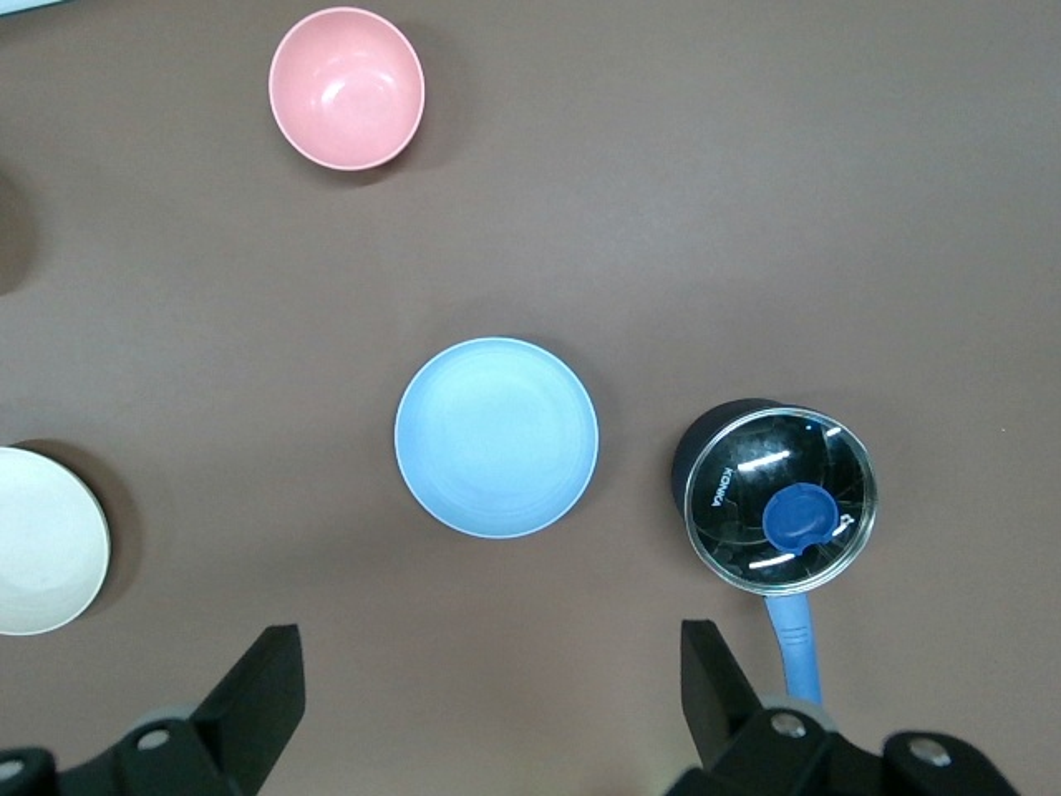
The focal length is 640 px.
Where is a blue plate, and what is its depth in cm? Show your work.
Position in the image: (498, 438)
Opposite edges: (393, 437), (599, 437)
Size in pixels = 599 - 393 = 206 px
True size ≈ 20.1 cm
Depth = focal length * true size / size in pixels = 640 * 20.1 / 206 = 62.4 cm
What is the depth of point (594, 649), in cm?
67.4
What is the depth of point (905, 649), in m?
0.668
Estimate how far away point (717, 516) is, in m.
0.561
